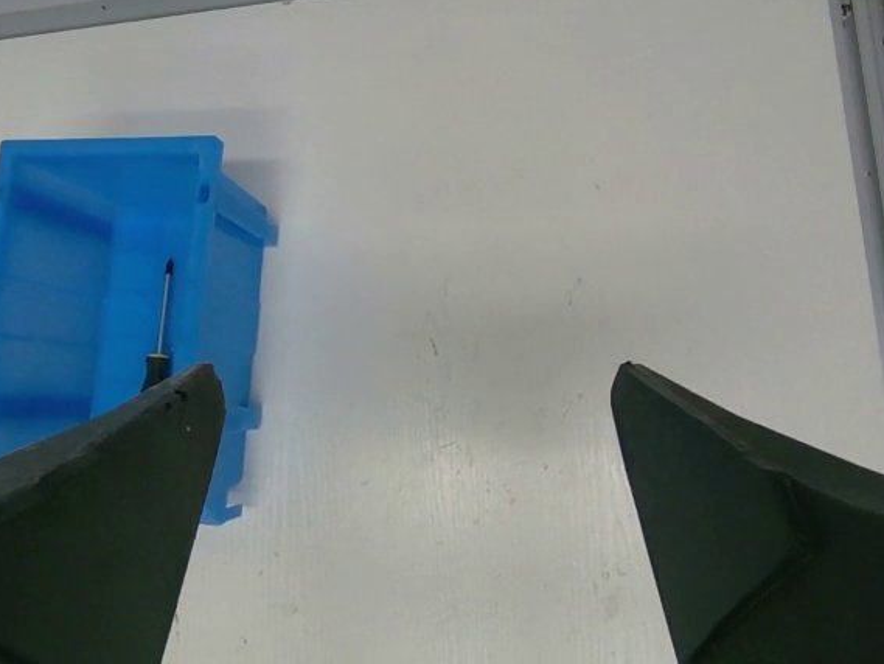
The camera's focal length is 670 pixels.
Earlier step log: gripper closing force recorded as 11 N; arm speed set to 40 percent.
Operator: Tell me the along-axis distance from the gripper's tips to the bin @ column 38, row 274.
Robot: Approx. 217 mm.
Operator: Sideways distance, fingertips to the bin @ column 38, row 274?
Robot: Left 260 mm.
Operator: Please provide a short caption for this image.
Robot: Robot gripper above a white work surface
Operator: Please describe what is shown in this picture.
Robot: A white, lightly marked work surface is seen from above, with a blue plastic bin holding a screwdriver at the left and two dark gripper fingers in the foreground.
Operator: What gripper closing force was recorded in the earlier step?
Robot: 11 N
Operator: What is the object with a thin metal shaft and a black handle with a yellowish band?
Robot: A screwdriver
